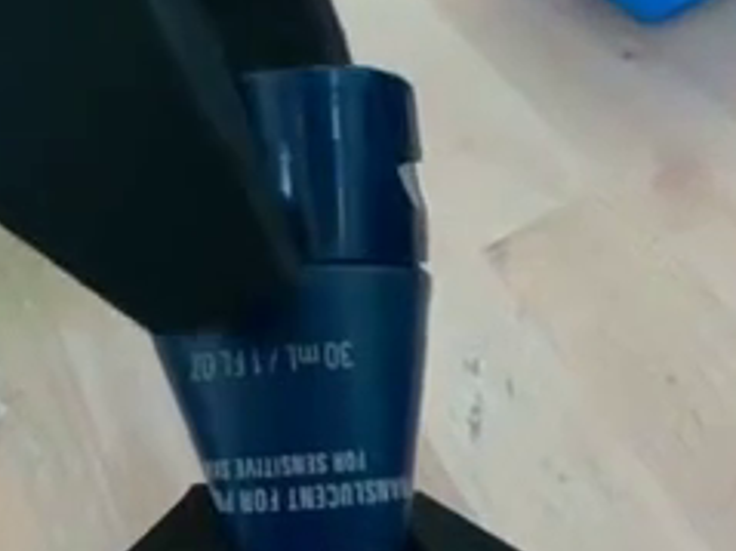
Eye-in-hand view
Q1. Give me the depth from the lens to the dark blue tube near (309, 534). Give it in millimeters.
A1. That's 85 mm.

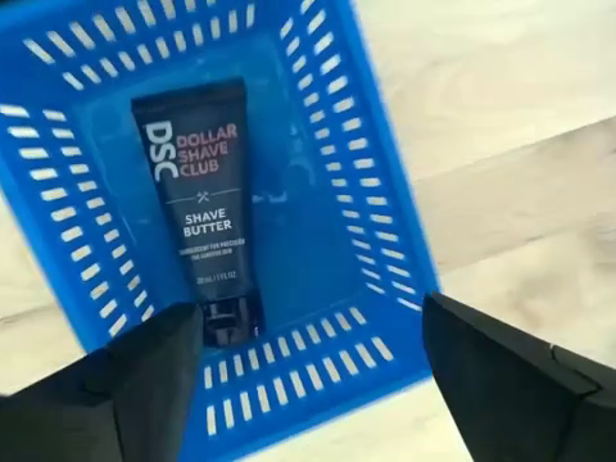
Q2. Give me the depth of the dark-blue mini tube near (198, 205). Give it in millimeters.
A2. That's 161 mm.

